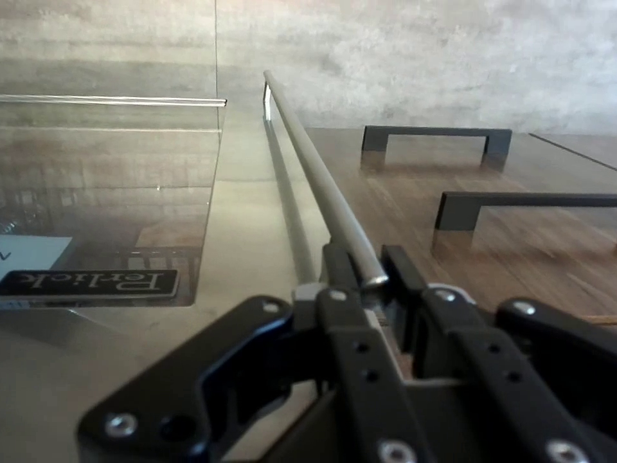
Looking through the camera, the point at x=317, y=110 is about 88.4 centimetres away.
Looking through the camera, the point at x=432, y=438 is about 8.2 centimetres away.
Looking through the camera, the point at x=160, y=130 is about 70.0 centimetres away.
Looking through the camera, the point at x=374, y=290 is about 15.0 centimetres away.
